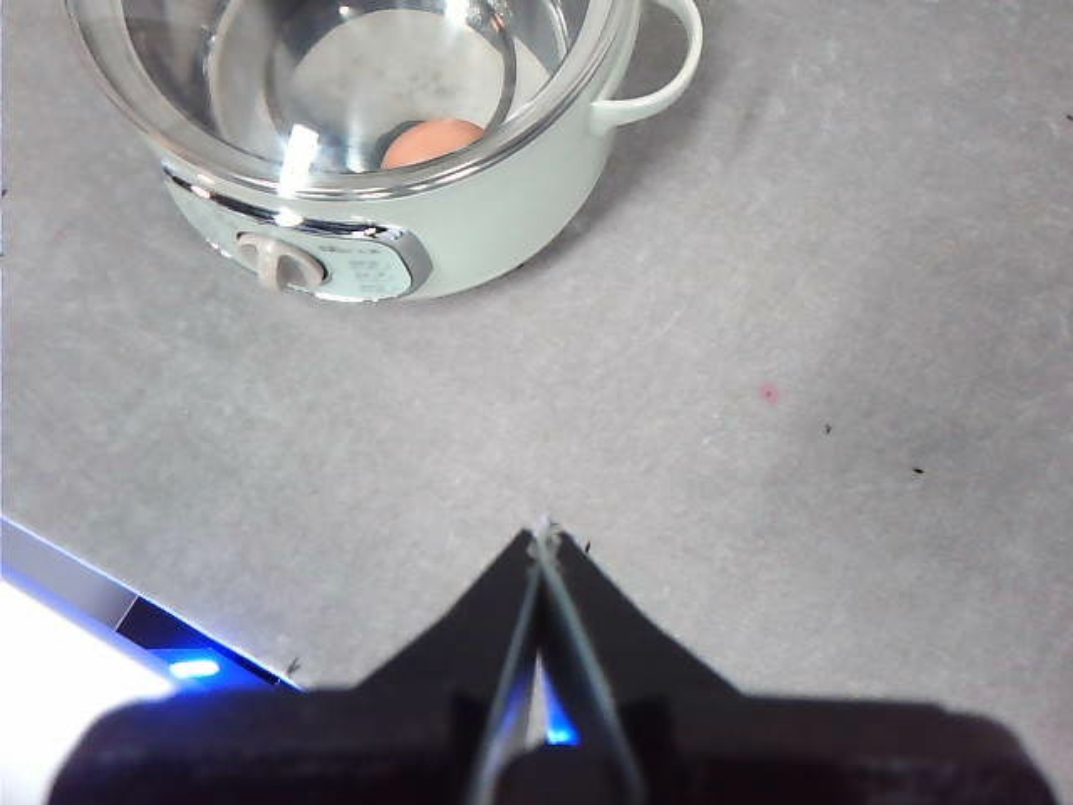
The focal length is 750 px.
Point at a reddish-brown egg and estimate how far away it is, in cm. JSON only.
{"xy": [433, 141], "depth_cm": 35.3}
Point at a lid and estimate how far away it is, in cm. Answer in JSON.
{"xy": [220, 86], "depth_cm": 39.5}
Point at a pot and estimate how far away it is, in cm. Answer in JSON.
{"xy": [488, 192], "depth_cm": 32.0}
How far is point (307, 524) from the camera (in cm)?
40.4
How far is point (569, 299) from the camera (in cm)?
43.2
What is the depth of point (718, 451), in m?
0.416
